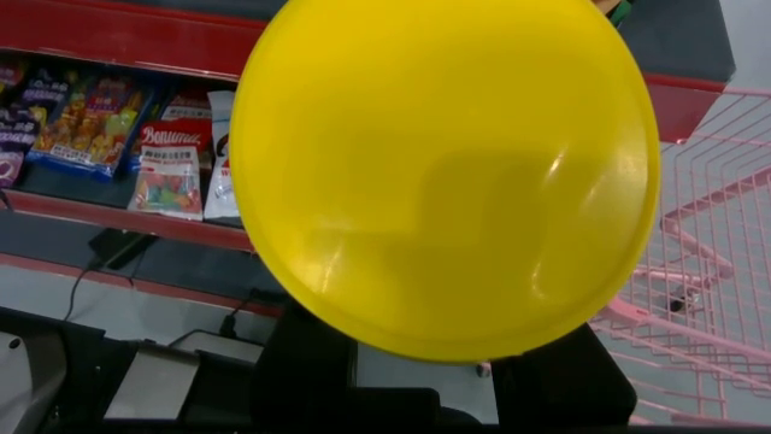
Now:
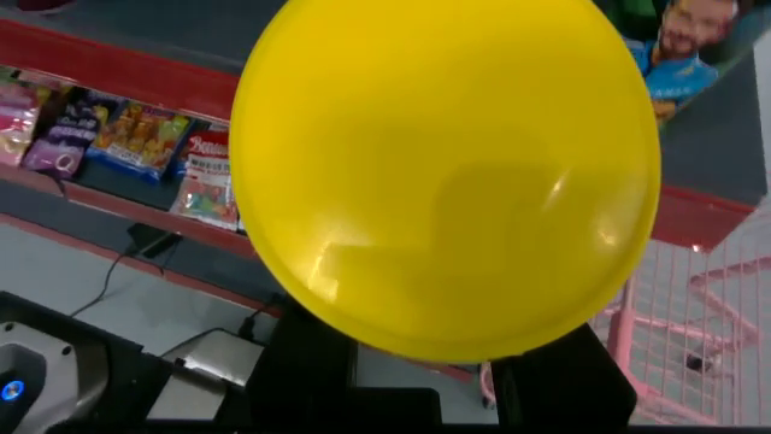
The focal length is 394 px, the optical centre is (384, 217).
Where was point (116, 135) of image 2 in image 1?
[58, 135]
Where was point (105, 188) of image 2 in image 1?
[53, 192]
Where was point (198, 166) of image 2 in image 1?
[153, 158]
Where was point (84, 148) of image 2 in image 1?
[24, 153]
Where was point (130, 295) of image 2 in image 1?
[100, 312]
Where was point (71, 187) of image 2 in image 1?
[15, 196]
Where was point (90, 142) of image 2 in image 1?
[31, 146]
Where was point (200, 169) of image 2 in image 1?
[156, 160]
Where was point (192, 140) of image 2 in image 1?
[144, 131]
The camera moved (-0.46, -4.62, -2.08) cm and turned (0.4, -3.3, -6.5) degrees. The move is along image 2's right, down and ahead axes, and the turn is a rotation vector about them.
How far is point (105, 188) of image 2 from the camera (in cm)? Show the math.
Match in image 1: (53, 192)
Lens distortion: small
Corrected for the turn = (53, 192) rotated by (-0.4, 3.3, 6.5) degrees = (95, 161)
Shift in y = 161 − 188 = -27 px
Pixels from centre = 161 − 217 = -56 px
Depth = (focal length × move down − pixels from centre × move ahead) / shift = (394 × (-4.62) − (-56) × (-2.08)) / (-27) = (-1820.28 − 116.48) / (-27) = -1936.76 / (-27) = 71.7 cm
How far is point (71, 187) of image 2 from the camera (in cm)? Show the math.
Match in image 1: (15, 196)
Lens distortion: small
Corrected for the turn = (15, 196) rotated by (-0.4, 3.3, 6.5) degrees = (60, 161)
Shift in y = 161 − 187 = -26 px
Pixels from centre = 161 − 217 = -56 px
Depth = (focal length × move down − pixels from centre × move ahead) / shift = (394 × (-4.62) − (-56) × (-2.08)) / (-26) = (-1820.28 − 116.48) / (-26) = -1936.76 / (-26) = 74.5 cm
